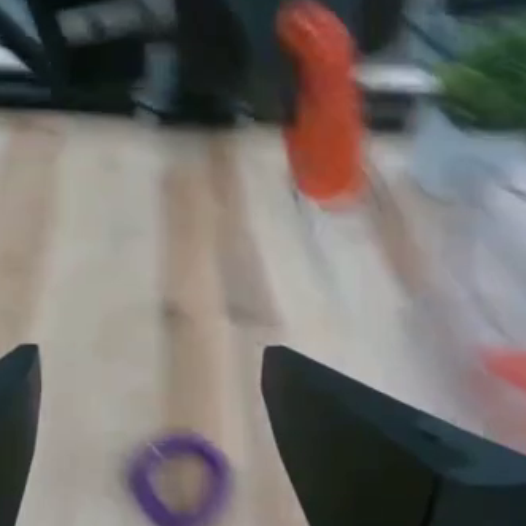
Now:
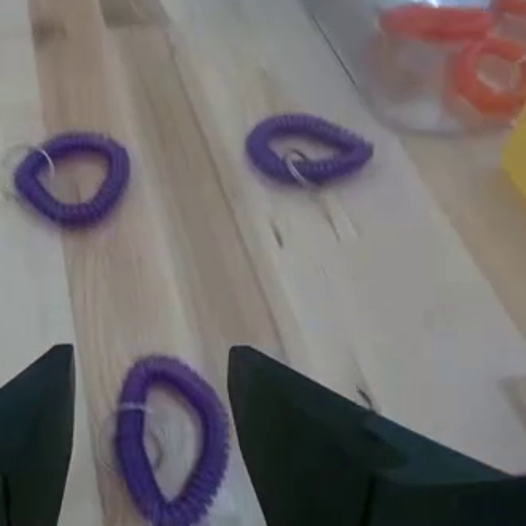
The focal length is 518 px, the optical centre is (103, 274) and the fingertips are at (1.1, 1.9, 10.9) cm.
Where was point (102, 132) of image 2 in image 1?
[211, 439]
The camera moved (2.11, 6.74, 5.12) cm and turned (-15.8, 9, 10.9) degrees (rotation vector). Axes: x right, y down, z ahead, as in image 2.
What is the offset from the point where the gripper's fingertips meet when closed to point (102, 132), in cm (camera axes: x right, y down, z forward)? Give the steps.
Match in image 1: (211, 439)
Lens distortion: small
Corrected for the turn = (211, 439) rotated by (15.8, -9, -10.9) degrees = (139, 275)
Shift in y = 275 − 132 = 143 px
Pixels from centre = 275 − 274 = 1 px
Depth = (focal length × move down − pixels from centre × move ahead) ÷ shift = (518 × 6.74 − 1 × 5.12) ÷ 143 = (3491.32 − 5.12) ÷ 143 = 3486.2 ÷ 143 = 24.4 cm
Right of the camera = (x − centre x) × depth ÷ focal length = (102 − 103) × 24.4 ÷ 518 = 0.0 cm
Down from the camera = (y − centre y) × depth ÷ focal length = (132 − 274) × 24.4 ÷ 518 = -6.7 cm
From the fingertips = (right, down, depth) − fingertips = (0.0, -6.7, 24.4) − (1.1, 1.9, 10.9) = (-1.1, -8.6, 13.5) cm
Between the fingers? no
